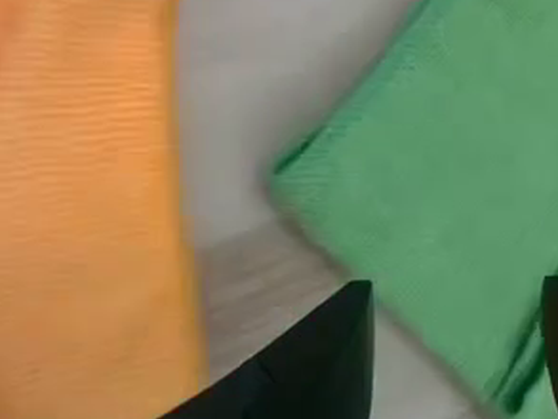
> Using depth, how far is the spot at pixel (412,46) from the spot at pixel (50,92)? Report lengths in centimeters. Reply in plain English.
Measured in 3D, the distance from the spot at pixel (412,46) to the spot at pixel (50,92) is 10.5 cm.
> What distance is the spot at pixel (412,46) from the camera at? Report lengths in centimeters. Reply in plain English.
From the viewpoint of this photo, the spot at pixel (412,46) is 18.9 cm away.
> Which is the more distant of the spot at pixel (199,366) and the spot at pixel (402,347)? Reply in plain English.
Comparing the spot at pixel (402,347) and the spot at pixel (199,366), the more distant object is the spot at pixel (402,347).
